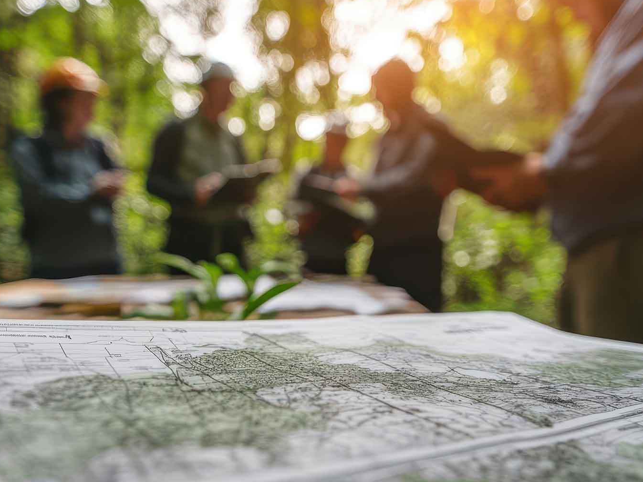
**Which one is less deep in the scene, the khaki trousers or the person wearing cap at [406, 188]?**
khaki trousers

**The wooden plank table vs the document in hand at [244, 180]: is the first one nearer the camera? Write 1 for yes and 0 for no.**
1

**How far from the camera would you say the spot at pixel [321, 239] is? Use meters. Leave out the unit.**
2.83

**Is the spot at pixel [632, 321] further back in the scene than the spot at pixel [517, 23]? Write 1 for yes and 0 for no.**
0

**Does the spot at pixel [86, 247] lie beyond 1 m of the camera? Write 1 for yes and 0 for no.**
1

